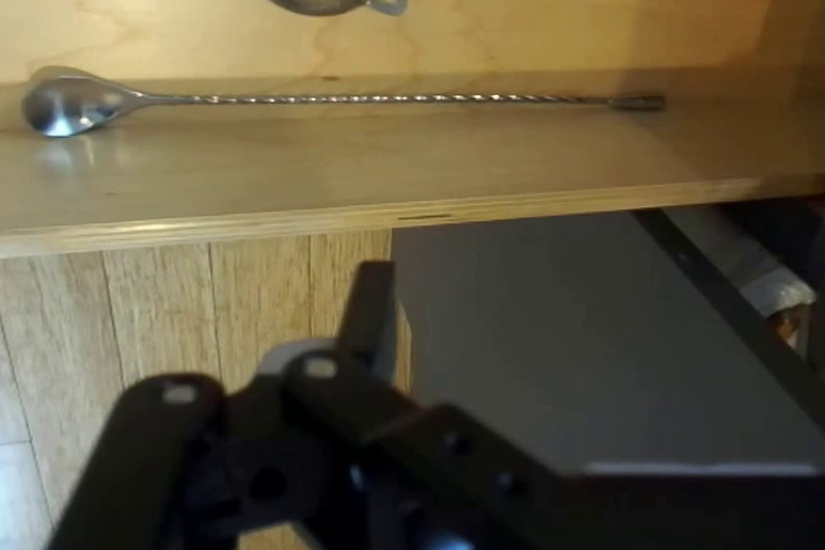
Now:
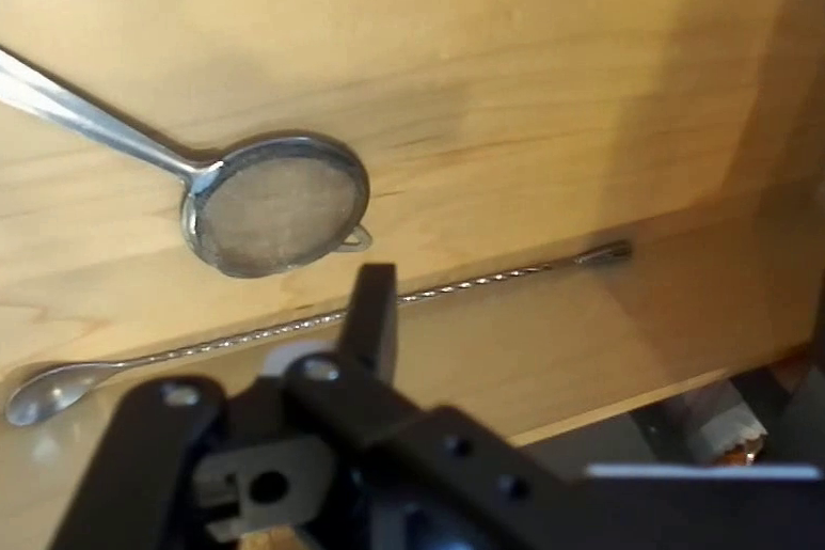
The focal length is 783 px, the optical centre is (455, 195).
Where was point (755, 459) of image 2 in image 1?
[798, 333]
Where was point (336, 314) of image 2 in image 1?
[363, 99]
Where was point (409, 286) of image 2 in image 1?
[439, 86]
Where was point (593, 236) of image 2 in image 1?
[627, 75]
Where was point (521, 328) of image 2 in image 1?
[550, 135]
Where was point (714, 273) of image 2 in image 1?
[751, 125]
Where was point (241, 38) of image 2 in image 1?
out of view
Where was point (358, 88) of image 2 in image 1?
out of view
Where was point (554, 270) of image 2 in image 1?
[586, 109]
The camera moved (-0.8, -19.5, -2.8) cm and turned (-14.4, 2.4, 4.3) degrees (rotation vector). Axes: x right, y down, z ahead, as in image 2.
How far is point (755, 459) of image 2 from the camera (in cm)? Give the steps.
Match in image 1: (798, 333)
Lens distortion: small
Corrected for the turn = (798, 333) rotated by (14.4, -2.4, -4.3) degrees = (759, 110)
Disparity in y = 110 - 459 = -349 px
Pixels from centre = 110 - 195 = -85 px
Depth = (focal length * move down - pixels from centre * move ahead) / disparity = (783 * (-19.5) - (-85) * (-2.8)) / (-349) = (-15268.5 - 238) / (-349) = -15506.5 / (-349) = 44.4 cm
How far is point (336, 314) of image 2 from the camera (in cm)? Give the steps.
Match in image 1: (363, 99)
Lens distortion: small
Corrected for the turn = (363, 99) rotated by (14.4, -2.4, -4.3) degrees = (307, -104)
Disparity in y = -104 - 314 = -418 px
Pixels from centre = -104 - 195 = -299 px
Depth = (focal length * move down - pixels from centre * move ahead) / disparity = (783 * (-19.5) - (-299) * (-2.8)) / (-418) = (-15268.5 - 837.2) / (-418) = -16105.7 / (-418) = 38.5 cm
